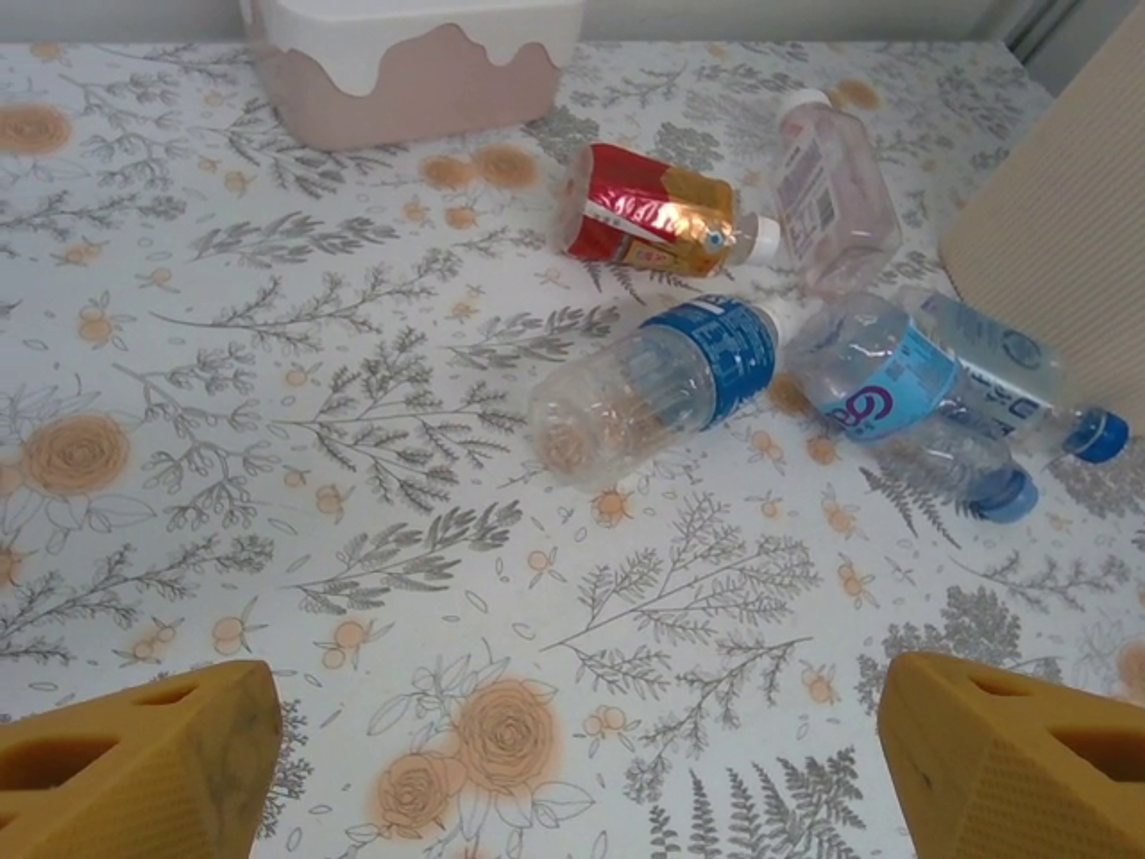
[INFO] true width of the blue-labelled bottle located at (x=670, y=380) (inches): 2.2
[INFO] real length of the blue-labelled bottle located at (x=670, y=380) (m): 0.142
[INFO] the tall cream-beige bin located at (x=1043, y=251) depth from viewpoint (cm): 42.2
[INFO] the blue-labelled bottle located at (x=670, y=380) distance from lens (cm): 32.7
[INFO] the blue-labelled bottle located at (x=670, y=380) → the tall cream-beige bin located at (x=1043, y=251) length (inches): 10.8
